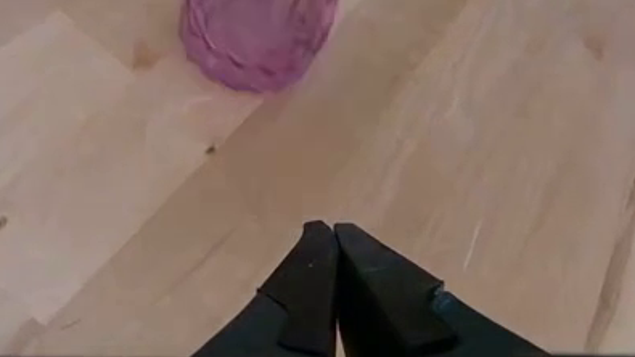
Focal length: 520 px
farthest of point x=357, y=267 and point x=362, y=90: point x=362, y=90
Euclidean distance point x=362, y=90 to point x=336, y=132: 3.0 centimetres
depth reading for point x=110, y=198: 19.3 centimetres
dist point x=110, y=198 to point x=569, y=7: 32.0 centimetres
